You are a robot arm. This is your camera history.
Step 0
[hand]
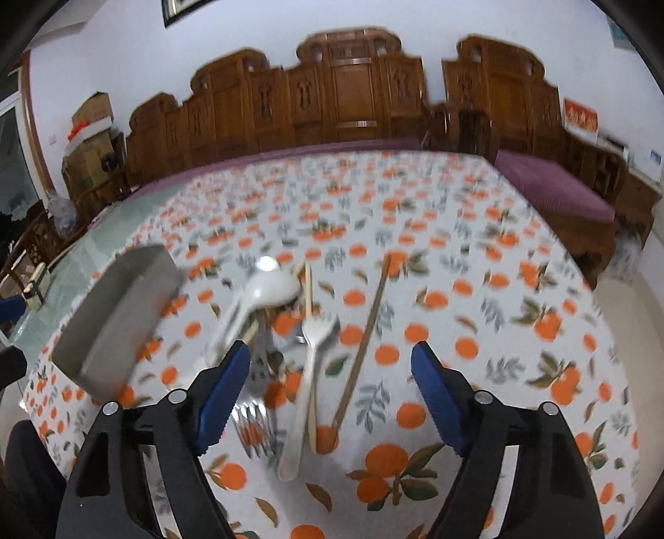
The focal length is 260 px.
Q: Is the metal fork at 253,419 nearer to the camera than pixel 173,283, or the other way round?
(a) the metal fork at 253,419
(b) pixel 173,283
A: (a)
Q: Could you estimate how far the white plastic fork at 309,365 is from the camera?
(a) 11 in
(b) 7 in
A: (b)
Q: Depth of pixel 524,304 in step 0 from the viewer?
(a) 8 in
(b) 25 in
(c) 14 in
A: (a)
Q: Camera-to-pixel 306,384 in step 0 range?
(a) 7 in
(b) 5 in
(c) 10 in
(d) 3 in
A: (a)
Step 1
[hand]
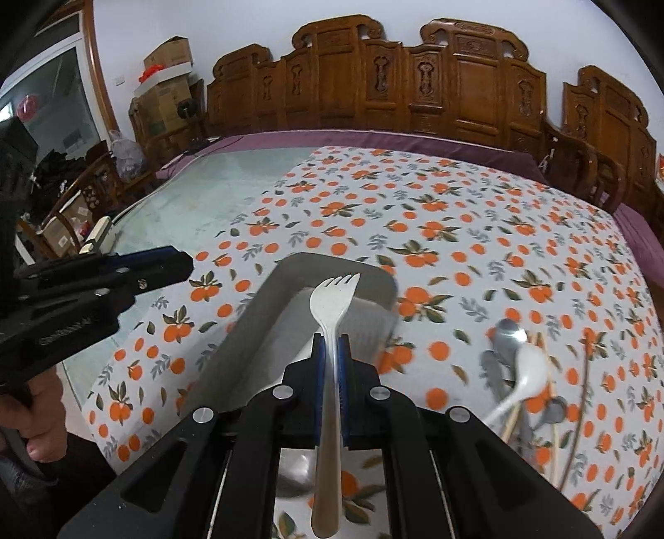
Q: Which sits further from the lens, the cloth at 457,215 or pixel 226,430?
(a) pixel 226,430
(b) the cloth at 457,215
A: (b)
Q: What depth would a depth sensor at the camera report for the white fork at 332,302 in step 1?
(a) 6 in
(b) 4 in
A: (a)
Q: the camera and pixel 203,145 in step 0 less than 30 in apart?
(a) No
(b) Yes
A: (a)
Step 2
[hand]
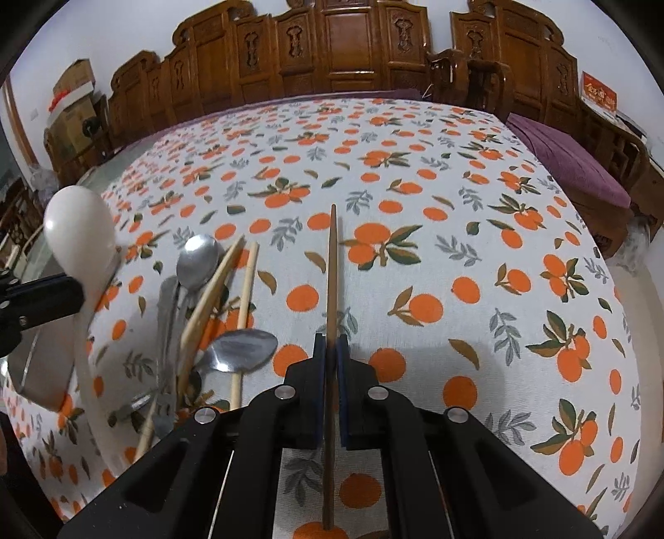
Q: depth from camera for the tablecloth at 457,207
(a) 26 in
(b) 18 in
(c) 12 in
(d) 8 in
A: (d)
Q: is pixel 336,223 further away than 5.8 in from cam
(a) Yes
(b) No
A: (a)
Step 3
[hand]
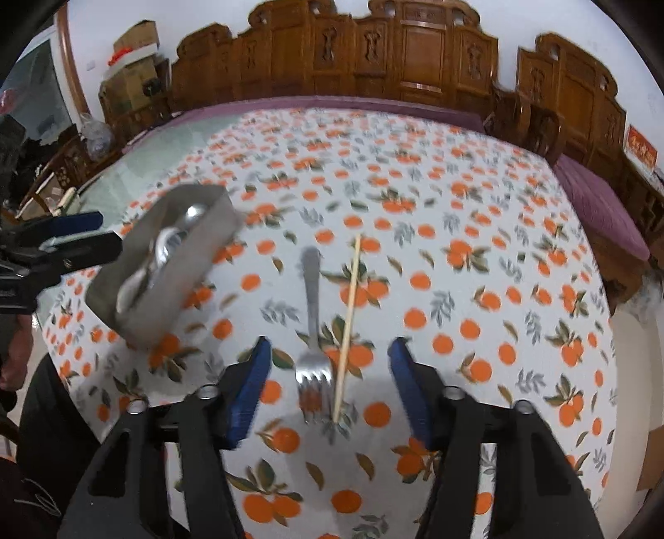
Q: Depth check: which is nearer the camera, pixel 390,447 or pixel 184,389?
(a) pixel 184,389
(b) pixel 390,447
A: (b)
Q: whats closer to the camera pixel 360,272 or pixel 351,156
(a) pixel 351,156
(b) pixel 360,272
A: (b)
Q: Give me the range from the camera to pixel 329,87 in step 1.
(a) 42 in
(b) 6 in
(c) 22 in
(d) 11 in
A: (a)
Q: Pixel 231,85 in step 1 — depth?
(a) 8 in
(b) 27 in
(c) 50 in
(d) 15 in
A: (c)
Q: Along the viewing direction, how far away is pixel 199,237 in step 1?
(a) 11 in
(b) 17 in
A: (b)
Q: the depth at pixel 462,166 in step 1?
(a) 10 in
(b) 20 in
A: (b)
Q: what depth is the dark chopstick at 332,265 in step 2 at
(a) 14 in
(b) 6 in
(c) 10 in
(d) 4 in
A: (b)
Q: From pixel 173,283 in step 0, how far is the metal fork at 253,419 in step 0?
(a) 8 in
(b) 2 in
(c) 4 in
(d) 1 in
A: (a)
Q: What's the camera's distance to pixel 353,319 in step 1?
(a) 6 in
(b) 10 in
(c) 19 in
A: (b)
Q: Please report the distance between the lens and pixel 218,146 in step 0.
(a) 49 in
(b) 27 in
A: (a)
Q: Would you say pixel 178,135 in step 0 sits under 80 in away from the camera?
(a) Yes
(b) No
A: (a)
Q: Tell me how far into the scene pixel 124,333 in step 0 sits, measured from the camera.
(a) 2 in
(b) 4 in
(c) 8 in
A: (c)
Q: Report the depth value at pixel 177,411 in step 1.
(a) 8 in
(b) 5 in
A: (a)
